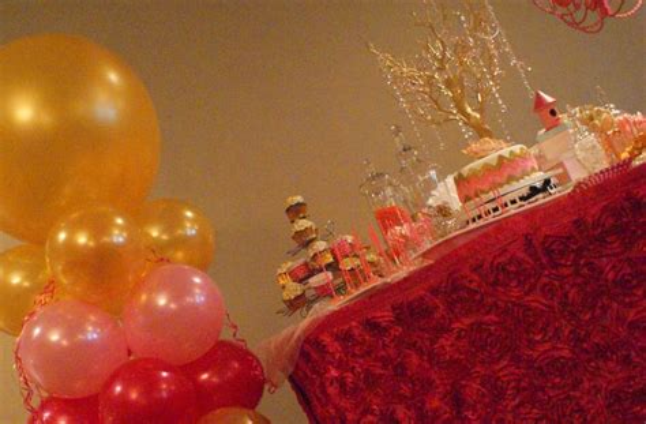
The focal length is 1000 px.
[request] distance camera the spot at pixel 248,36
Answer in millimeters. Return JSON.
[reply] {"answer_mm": 4415}
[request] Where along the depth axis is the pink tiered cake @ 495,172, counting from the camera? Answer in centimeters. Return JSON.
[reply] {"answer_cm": 269.7}
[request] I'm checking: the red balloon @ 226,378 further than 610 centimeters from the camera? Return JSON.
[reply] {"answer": false}
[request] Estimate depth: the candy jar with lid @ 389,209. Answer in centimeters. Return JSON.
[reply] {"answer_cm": 316.5}
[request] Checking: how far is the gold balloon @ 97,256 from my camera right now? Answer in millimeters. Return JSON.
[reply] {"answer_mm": 2593}
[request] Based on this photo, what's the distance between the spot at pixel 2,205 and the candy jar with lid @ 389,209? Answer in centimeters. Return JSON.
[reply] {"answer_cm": 116.6}
